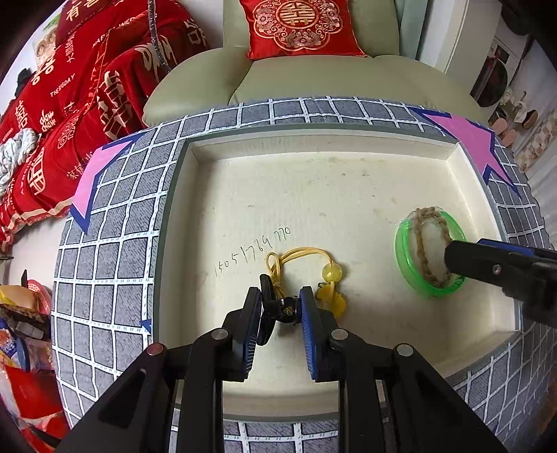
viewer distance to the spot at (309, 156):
7.4 in
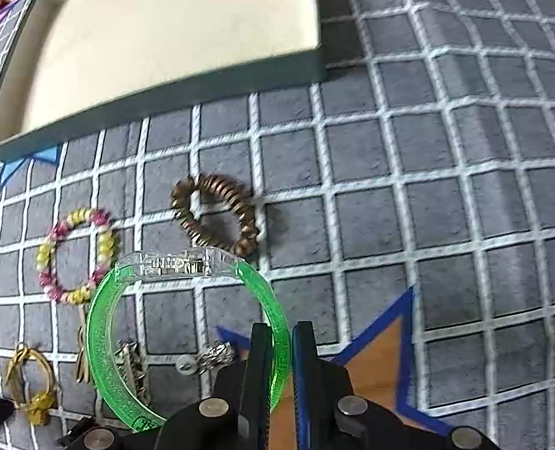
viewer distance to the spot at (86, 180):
9.5 in
